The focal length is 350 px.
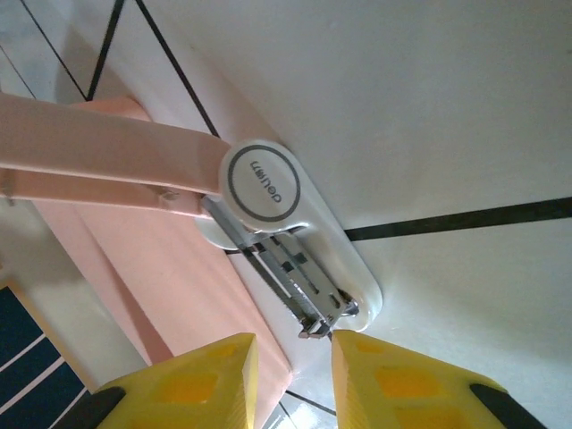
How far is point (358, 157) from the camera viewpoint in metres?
0.086

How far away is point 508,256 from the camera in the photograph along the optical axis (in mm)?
72

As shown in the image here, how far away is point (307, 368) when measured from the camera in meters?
0.174

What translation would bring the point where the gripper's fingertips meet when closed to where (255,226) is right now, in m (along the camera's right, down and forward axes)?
(-0.010, -0.032, 0.001)

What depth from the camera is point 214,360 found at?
0.073m

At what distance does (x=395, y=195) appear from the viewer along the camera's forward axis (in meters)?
0.084

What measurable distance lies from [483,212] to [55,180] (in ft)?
0.330

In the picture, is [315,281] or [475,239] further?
[315,281]

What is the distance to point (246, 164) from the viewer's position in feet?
0.308

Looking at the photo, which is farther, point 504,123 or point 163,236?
point 163,236

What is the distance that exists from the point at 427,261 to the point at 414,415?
40 mm

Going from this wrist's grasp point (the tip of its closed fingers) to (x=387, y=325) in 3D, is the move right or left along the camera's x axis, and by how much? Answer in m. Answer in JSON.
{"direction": "right", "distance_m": 0.030}

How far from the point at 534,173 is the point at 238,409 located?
6.7 cm

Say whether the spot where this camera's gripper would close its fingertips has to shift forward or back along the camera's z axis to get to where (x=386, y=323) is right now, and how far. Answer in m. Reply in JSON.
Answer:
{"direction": "forward", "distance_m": 0.019}

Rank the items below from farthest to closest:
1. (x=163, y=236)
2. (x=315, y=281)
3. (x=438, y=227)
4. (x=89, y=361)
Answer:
(x=89, y=361)
(x=163, y=236)
(x=315, y=281)
(x=438, y=227)

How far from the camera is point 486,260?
0.250 feet

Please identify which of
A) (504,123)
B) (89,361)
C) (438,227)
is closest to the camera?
(504,123)

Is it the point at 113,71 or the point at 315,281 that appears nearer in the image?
the point at 315,281

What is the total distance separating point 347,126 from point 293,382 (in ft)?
0.538

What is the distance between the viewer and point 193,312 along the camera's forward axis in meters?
0.152

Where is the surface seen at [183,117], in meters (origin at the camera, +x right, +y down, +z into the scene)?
(-0.038, -0.038, 0.131)

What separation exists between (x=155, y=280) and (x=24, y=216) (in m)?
0.655

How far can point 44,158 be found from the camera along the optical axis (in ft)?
0.248

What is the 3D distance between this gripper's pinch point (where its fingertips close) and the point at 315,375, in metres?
0.092

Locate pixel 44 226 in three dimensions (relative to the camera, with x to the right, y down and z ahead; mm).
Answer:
(-451, 15, 653)

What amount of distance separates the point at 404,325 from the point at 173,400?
0.072 metres

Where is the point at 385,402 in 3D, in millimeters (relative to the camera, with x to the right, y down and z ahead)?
(16, 30, 58)
